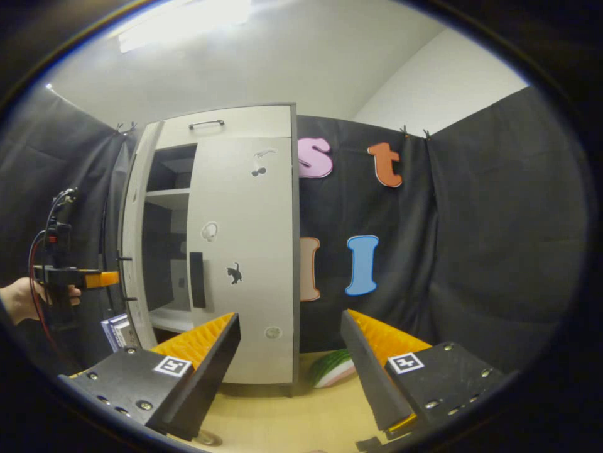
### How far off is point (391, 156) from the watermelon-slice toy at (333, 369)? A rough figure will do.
That's roughly 1.14 m.

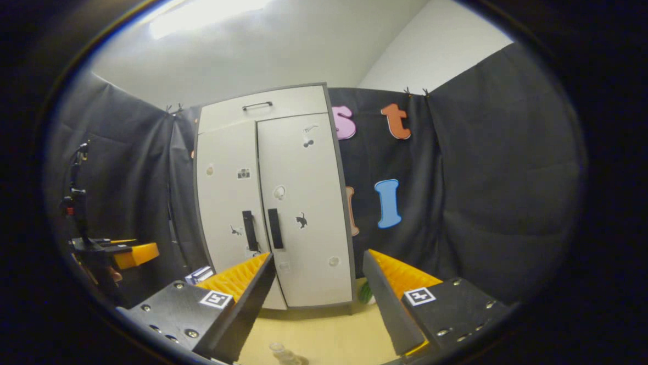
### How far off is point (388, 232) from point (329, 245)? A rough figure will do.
That's roughly 0.55 m.

